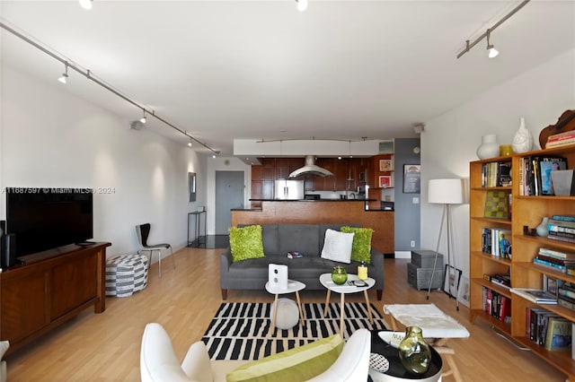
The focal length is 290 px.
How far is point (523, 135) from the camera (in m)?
2.559
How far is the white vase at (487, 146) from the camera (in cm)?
300.3
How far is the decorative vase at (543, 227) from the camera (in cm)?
243.0
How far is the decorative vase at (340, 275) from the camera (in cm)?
291.6
